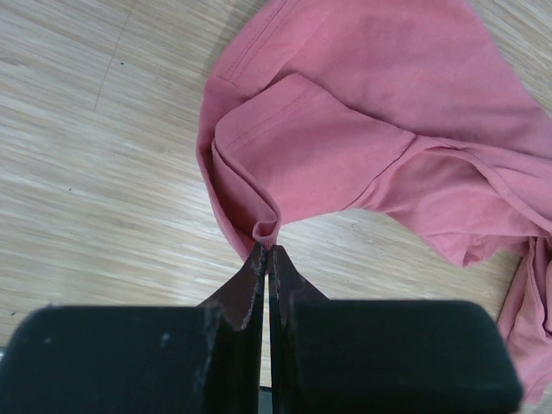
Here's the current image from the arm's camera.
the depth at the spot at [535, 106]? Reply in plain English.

The distance from the camera to the spot at [535, 106] is 10.6 inches.

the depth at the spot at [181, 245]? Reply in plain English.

The distance from the camera to the spot at [181, 245] is 11.1 inches.

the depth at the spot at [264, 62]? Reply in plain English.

The distance from the camera to the spot at [264, 62] is 8.8 inches.

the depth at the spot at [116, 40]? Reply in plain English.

The distance from the camera to the spot at [116, 40] is 8.4 inches.

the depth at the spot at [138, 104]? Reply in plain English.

The distance from the camera to the spot at [138, 104] is 9.1 inches.

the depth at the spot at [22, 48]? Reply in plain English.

The distance from the camera to the spot at [22, 48] is 8.1 inches.

